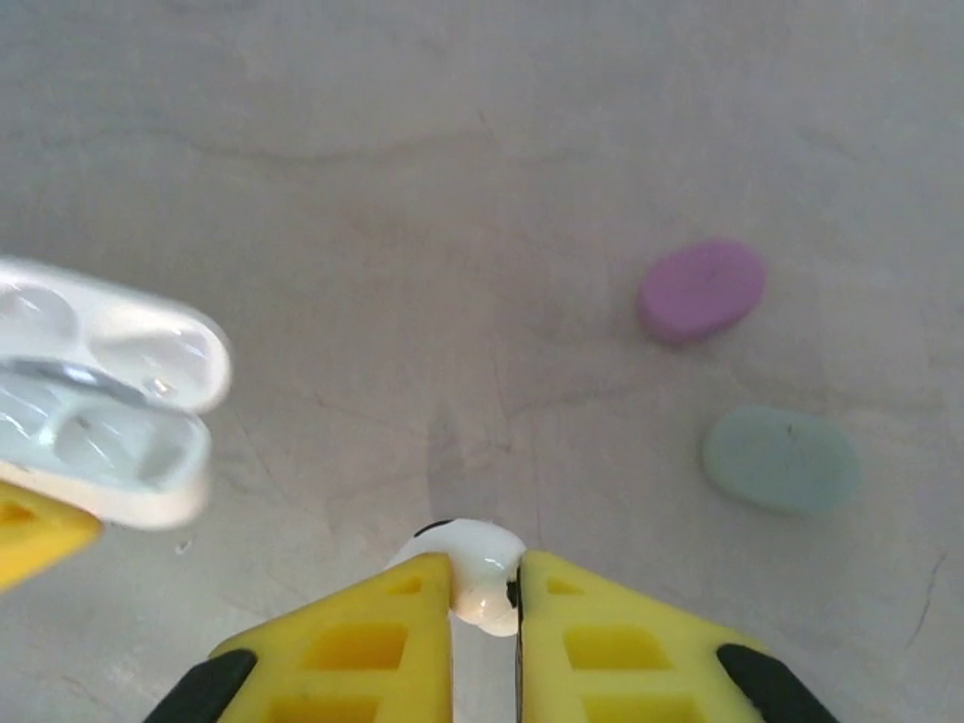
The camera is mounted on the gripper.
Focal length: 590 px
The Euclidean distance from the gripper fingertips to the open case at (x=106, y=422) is 8.7 centimetres.
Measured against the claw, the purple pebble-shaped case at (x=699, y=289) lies right.
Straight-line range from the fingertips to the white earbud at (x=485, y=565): 0.3 centimetres.
